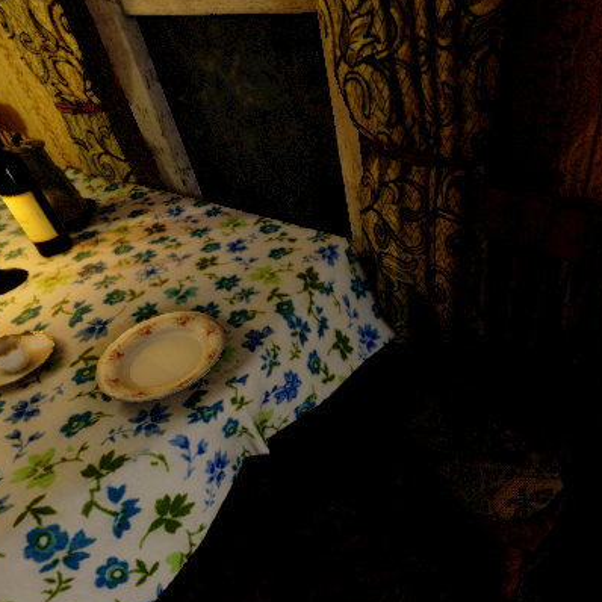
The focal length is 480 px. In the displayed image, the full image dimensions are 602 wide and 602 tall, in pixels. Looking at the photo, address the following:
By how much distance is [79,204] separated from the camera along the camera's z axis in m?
1.91

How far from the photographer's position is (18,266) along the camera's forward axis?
1.75 meters

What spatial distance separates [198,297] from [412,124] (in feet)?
2.35

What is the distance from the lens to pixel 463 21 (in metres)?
0.94

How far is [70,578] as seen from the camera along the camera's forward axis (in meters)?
0.95

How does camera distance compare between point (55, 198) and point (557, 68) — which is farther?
point (55, 198)

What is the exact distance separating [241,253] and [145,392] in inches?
22.9

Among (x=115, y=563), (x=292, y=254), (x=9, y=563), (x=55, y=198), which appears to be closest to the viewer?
(x=9, y=563)

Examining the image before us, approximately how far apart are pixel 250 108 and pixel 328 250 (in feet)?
2.06

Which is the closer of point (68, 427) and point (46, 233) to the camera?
point (68, 427)

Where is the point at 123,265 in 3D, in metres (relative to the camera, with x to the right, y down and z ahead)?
(-0.54, -0.10, 1.63)

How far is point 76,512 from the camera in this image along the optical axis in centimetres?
96

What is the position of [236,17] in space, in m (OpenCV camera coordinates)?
(-0.17, -0.83, 1.58)

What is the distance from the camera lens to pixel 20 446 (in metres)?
1.08

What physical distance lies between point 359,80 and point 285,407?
79cm

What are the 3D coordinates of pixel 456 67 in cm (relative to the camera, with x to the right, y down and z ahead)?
(31, -45, 98)

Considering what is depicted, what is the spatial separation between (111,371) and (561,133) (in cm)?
116

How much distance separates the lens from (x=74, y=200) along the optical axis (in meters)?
1.89

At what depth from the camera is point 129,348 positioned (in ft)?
4.07

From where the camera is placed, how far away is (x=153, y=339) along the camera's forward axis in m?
1.26

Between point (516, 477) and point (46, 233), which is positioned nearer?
point (516, 477)

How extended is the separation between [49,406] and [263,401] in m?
0.48

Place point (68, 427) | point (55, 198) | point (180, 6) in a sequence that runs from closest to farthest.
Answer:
point (68, 427), point (180, 6), point (55, 198)
